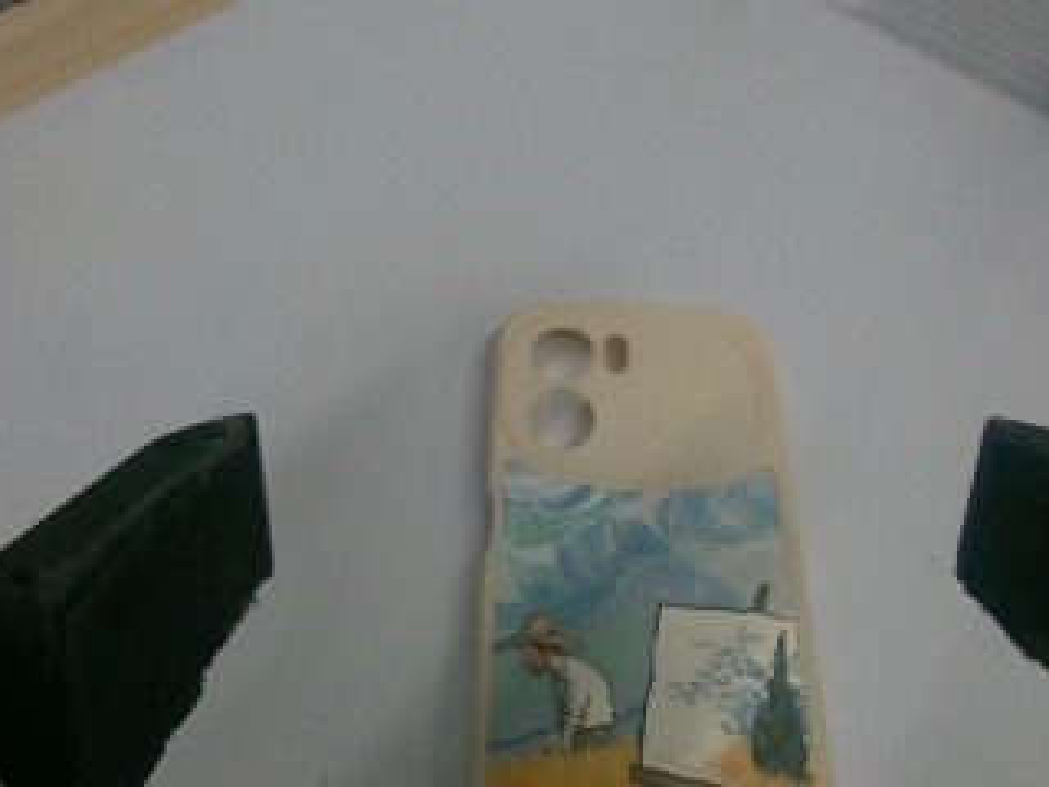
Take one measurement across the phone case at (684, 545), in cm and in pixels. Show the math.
Real span: about 8.3 cm
Edge pixels: (486, 545), (798, 545)
Apparent span = 798 - 486 = 312 px
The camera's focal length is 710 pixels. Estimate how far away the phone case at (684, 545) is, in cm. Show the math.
Distance = focal length * real span / apparent span = 710 * 8.3 / 312 = 18.9 cm
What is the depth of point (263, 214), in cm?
24.5
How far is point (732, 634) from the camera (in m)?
0.178
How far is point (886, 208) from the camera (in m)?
0.261
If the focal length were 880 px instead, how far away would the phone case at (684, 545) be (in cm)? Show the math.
Distance = focal length * real span / apparent span = 880 * 8.3 / 312 = 23.4 cm
